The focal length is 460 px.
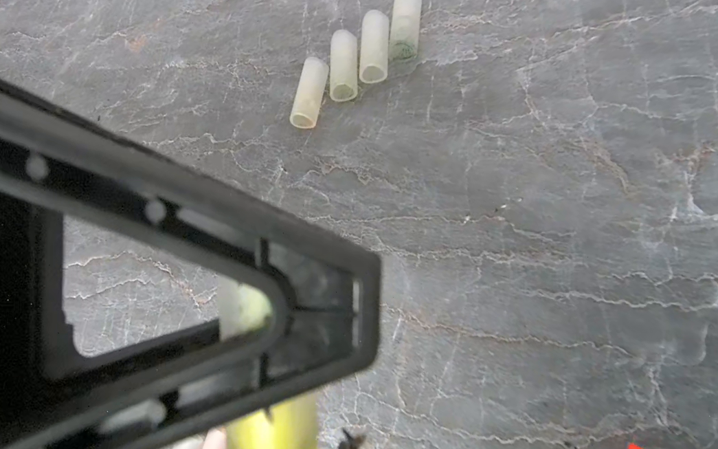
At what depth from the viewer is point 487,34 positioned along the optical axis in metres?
0.253

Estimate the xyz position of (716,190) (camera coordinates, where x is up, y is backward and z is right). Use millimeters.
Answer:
(12, -199, 131)

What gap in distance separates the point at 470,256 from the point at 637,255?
5.9 cm

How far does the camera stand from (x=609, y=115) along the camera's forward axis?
8.68 inches

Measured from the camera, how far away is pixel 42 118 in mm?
57

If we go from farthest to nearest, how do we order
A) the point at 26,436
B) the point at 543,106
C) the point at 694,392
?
the point at 543,106 → the point at 694,392 → the point at 26,436

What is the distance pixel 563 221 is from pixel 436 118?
7.4 cm

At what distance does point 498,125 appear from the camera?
0.764 ft

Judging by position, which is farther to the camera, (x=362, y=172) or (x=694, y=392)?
(x=362, y=172)

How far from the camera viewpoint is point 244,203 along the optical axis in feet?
0.222

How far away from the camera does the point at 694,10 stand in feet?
0.745

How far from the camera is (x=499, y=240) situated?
8.42 inches

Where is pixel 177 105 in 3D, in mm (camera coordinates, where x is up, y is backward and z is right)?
(77, -306, -125)

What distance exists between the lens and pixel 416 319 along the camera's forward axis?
211 millimetres

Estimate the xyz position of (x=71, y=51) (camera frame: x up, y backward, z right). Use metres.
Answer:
(0.143, -0.374, -0.252)

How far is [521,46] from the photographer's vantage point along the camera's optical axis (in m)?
0.245

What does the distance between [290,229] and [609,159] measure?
0.184 metres

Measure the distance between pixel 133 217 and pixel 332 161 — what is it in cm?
19.4

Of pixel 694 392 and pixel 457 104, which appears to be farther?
pixel 457 104

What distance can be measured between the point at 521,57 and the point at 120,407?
23.4 centimetres

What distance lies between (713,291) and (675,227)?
2.5cm

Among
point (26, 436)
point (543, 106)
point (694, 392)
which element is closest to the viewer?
point (26, 436)

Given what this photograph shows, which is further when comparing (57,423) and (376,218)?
(376,218)
